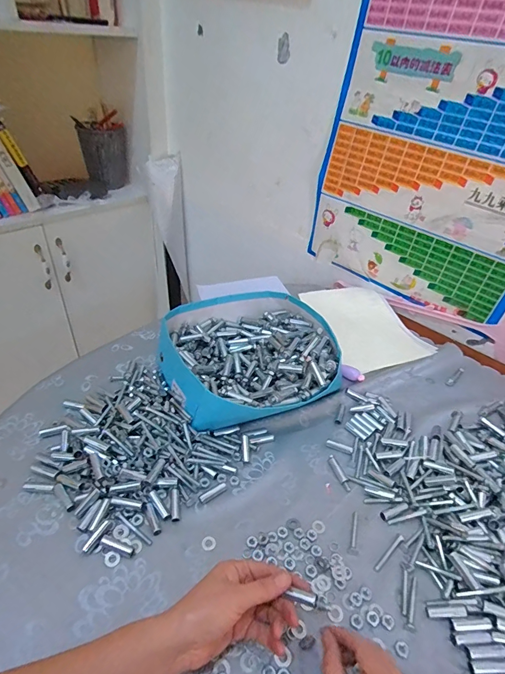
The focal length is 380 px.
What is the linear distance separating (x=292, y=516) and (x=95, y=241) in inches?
41.87

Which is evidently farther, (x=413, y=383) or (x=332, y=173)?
(x=332, y=173)

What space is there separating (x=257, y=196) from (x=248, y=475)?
86.0 centimetres

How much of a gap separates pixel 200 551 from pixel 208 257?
103.2cm

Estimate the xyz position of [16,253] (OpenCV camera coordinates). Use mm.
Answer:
(-653, -228, 1045)

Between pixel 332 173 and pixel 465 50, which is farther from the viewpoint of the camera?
pixel 332 173

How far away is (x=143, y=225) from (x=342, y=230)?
0.707 metres

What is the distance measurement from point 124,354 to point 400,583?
0.548 metres

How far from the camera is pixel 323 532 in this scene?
458 millimetres

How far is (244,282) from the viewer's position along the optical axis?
95.4cm

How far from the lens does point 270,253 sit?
3.885ft

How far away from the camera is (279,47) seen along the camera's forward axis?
2.805 ft

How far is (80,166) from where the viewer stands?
4.544 feet

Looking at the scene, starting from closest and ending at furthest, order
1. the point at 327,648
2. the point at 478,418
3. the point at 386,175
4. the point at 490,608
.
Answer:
1. the point at 327,648
2. the point at 490,608
3. the point at 478,418
4. the point at 386,175

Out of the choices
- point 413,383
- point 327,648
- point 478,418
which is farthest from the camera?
point 413,383

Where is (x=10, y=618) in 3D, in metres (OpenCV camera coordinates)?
(-0.244, 0.284, 0.359)

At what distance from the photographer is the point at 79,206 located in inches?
46.15

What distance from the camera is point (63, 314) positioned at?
1.257 m

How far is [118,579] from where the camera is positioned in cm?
39.7

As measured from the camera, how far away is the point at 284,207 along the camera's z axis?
42.98 inches

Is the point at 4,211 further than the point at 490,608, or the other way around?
the point at 4,211

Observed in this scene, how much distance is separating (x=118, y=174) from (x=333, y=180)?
73.9 cm

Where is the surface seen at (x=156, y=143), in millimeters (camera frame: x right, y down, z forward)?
(-299, -595, 1205)
